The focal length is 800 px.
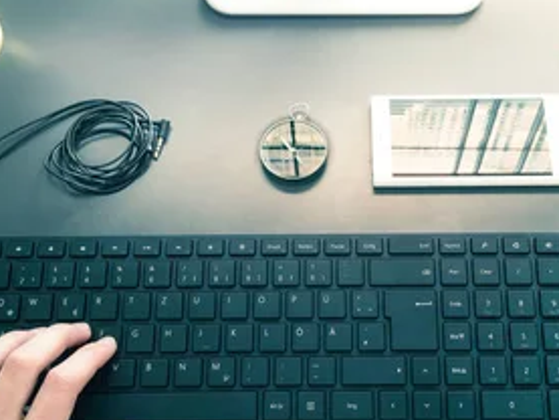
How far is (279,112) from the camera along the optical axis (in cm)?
75

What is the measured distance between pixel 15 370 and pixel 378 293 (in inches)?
11.3

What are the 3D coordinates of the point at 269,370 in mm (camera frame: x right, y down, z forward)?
(-7, 127, 659)

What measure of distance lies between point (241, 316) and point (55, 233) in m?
0.19

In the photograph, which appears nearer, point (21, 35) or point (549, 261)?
point (549, 261)

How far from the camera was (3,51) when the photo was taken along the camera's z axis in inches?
31.1

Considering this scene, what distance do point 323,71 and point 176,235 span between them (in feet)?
0.68

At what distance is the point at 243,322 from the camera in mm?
672

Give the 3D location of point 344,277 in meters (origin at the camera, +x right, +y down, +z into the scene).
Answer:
(0.05, 0.06, 0.67)

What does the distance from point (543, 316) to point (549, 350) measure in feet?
0.09

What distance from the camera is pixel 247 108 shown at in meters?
0.75

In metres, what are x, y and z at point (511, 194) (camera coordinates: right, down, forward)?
(0.21, -0.01, 0.71)

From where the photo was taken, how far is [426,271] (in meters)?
0.67

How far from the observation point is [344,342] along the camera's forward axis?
66cm

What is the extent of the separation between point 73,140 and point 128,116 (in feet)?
0.18

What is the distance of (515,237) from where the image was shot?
2.21ft

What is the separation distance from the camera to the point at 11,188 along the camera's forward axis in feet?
2.45

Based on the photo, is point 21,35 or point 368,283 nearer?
point 368,283

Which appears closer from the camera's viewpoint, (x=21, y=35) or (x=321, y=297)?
(x=321, y=297)

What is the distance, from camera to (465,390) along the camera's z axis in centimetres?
64

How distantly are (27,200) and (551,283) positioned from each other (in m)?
0.46
